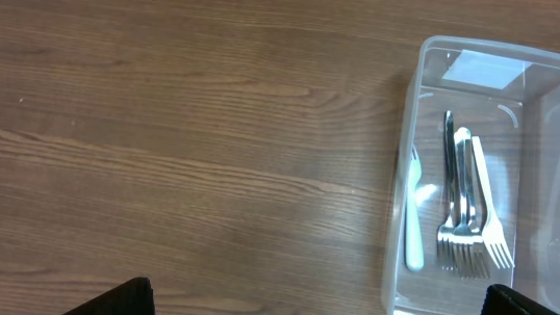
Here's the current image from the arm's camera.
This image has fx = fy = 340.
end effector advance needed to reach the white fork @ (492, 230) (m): 0.276
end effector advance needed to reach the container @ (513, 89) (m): 0.370
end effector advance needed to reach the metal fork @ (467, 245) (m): 0.264
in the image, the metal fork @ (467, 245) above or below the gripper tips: above
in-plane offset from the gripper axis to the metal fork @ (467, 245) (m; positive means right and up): (0.182, -0.188)
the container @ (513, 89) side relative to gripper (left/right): right
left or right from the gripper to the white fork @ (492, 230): right
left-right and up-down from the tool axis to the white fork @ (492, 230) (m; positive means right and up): (0.214, -0.173)
